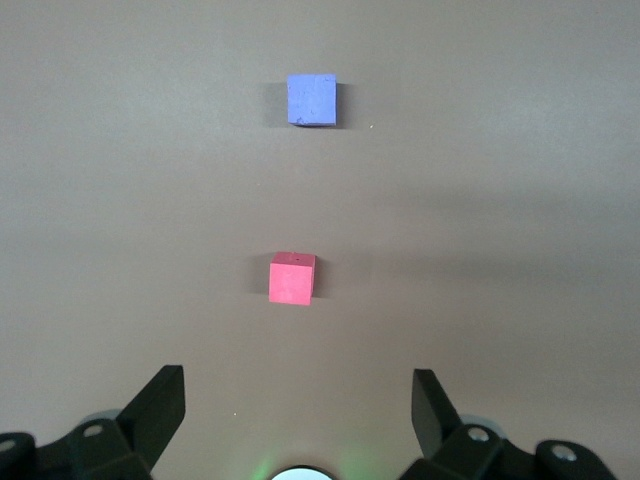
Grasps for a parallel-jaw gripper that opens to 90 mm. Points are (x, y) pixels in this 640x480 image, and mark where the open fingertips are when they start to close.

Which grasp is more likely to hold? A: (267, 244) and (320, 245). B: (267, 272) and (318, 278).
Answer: B

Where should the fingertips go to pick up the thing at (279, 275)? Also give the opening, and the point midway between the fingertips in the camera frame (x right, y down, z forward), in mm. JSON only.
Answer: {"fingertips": [[266, 274], [320, 279]], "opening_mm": 81, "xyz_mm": [-45, 49, 582]}

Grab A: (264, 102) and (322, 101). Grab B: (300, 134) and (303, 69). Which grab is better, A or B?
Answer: B

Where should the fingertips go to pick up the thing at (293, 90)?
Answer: [[283, 103], [343, 101]]

